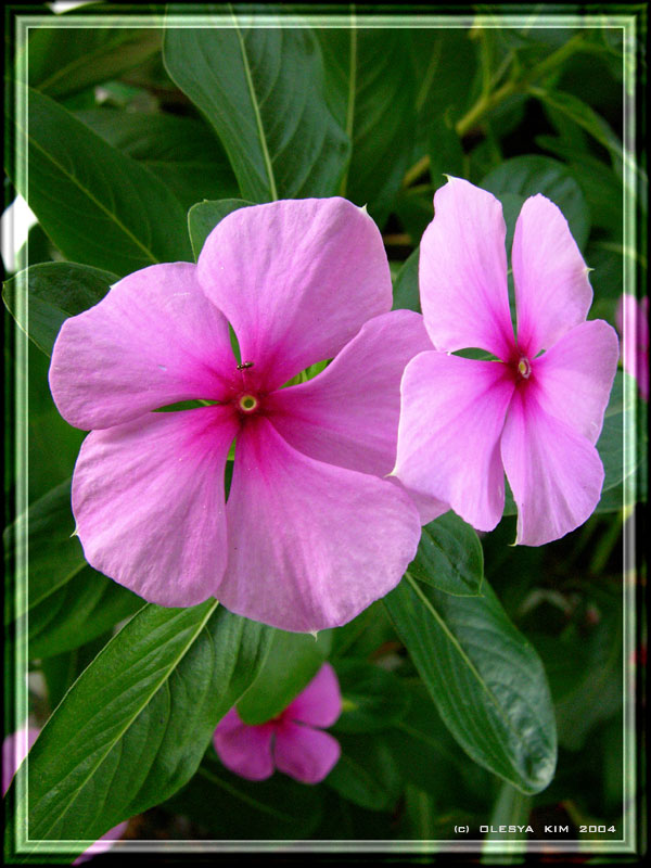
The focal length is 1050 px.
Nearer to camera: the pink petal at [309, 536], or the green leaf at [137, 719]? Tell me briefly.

Should be the pink petal.

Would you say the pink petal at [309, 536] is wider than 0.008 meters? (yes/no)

yes

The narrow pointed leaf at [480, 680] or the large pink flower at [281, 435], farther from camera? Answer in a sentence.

The narrow pointed leaf is more distant.

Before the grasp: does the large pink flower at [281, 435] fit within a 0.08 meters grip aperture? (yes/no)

yes

